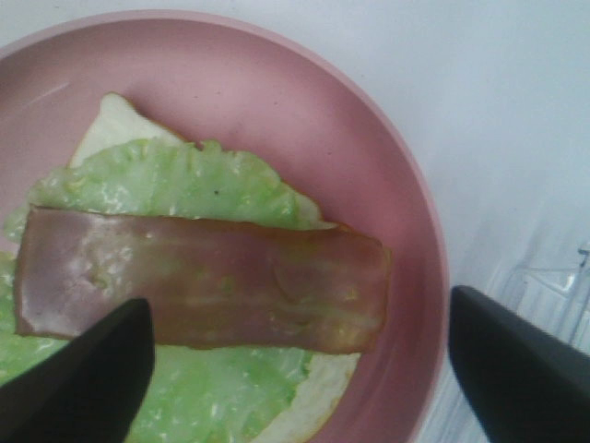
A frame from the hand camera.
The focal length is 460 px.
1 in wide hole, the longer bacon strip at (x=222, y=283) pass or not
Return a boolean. False
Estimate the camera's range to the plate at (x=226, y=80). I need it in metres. The camera is 0.19 m from the plate at (x=226, y=80).
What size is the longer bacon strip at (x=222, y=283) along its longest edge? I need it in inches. Approximately 5 in.
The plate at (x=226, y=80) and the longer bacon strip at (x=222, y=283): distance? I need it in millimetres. Around 84 mm.
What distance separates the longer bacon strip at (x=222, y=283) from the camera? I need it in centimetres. Roughly 15 cm.
